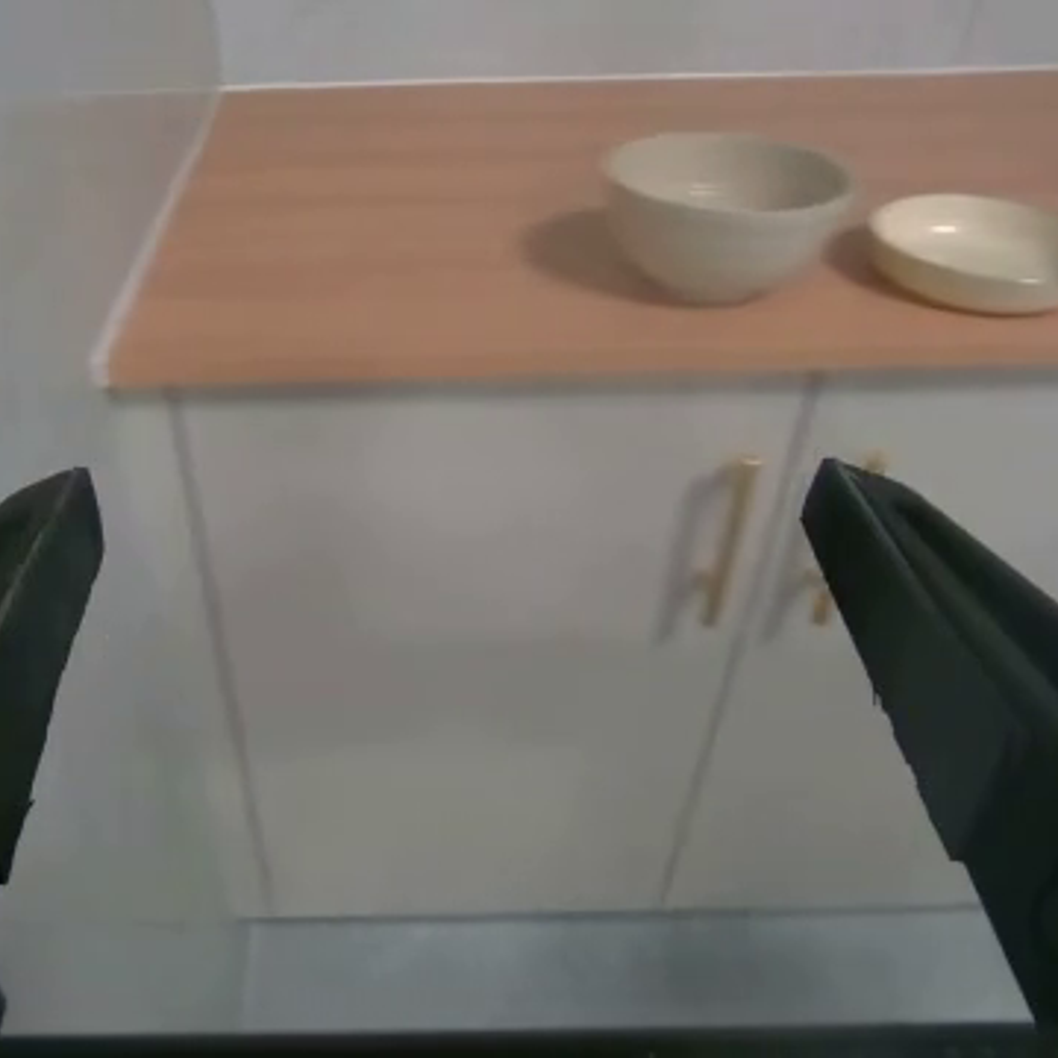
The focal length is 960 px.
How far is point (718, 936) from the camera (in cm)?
103.3
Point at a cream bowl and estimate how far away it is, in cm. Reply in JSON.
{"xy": [724, 216], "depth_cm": 50.8}
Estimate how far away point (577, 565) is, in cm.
64.9
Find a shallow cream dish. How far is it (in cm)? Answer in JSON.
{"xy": [994, 248], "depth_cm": 62.5}
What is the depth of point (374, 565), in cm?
64.5
